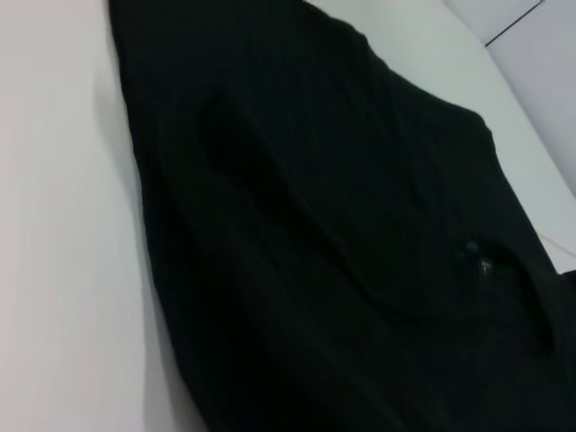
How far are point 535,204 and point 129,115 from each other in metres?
0.582

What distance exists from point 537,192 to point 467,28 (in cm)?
44.6

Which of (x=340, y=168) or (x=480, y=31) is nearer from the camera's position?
(x=340, y=168)

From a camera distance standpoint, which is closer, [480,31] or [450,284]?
[450,284]

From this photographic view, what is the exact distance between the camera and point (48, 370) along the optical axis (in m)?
0.156

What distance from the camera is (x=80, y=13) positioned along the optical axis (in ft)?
0.835

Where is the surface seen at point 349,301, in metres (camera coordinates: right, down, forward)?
(0.034, 0.042, 0.279)

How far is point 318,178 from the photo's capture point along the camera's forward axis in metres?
0.326

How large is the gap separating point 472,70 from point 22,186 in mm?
808

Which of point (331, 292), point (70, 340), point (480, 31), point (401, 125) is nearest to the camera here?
point (70, 340)

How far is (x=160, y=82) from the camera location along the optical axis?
26.6cm

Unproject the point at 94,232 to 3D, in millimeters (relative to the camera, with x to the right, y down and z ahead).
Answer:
(-66, 5, 193)

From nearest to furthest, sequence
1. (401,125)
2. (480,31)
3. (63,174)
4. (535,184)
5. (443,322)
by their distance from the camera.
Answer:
(63,174) → (443,322) → (401,125) → (535,184) → (480,31)

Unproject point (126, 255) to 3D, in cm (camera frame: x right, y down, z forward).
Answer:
(-5.6, 1.3, 19.8)

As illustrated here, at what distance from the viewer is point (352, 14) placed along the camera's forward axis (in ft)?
1.847

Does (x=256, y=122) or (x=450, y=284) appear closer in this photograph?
(x=256, y=122)

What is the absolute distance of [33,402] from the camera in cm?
14.9

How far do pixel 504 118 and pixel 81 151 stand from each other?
0.756 meters

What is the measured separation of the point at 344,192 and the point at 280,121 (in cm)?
5.8

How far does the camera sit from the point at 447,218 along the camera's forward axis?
0.430 metres

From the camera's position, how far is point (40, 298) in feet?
0.545

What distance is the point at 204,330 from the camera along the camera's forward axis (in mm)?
204

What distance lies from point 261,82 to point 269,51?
41 mm
